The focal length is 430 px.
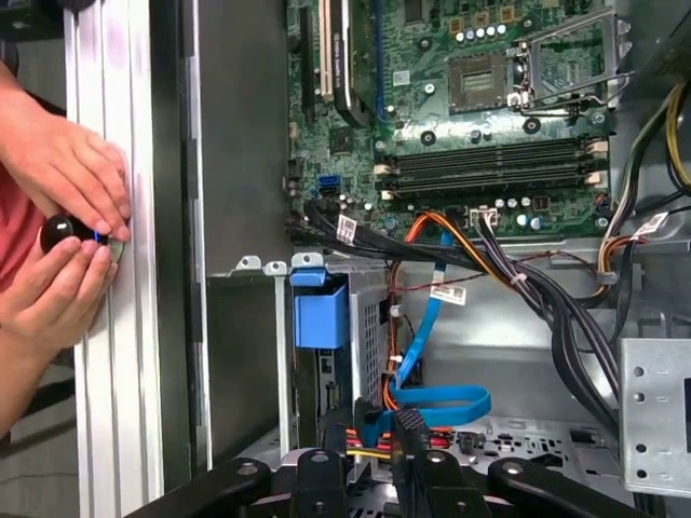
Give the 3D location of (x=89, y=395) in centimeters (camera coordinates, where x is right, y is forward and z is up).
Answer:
(-29.1, 48.7, -15.1)

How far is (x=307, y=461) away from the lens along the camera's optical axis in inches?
4.50

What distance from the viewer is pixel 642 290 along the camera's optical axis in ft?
0.792

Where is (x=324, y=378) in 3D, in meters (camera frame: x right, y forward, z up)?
(-0.009, 0.221, -0.059)

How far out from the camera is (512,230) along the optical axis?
12.42 inches

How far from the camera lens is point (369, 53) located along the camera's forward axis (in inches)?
12.48

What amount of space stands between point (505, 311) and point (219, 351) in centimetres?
21.6

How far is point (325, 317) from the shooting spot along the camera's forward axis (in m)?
0.215

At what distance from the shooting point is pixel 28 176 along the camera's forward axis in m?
0.431

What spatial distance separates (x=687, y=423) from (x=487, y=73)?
26.0cm

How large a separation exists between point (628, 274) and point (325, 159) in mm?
237

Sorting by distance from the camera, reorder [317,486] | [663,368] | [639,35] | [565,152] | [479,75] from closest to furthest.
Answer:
1. [317,486]
2. [663,368]
3. [639,35]
4. [565,152]
5. [479,75]

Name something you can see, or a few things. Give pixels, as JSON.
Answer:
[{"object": "blue flat cable", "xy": [454, 413]}]

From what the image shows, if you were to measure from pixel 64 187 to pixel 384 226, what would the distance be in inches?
12.86

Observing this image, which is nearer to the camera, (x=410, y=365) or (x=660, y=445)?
(x=660, y=445)

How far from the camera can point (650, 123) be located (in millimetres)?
279

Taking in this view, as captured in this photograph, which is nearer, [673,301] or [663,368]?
[663,368]

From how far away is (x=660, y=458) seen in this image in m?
0.164
